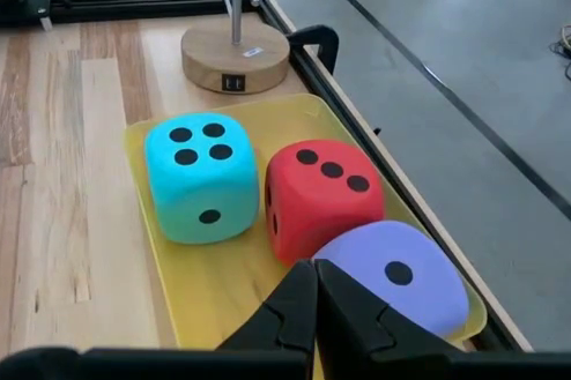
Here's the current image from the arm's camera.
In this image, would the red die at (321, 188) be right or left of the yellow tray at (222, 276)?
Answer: right
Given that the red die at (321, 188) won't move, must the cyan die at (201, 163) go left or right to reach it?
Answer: right
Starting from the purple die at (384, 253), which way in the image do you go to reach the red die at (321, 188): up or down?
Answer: up
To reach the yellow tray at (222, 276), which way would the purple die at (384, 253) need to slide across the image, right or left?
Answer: left
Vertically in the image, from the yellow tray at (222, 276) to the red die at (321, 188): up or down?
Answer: up
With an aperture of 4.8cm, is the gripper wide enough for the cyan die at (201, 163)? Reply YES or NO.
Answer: NO
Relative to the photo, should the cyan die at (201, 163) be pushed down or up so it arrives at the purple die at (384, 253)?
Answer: down
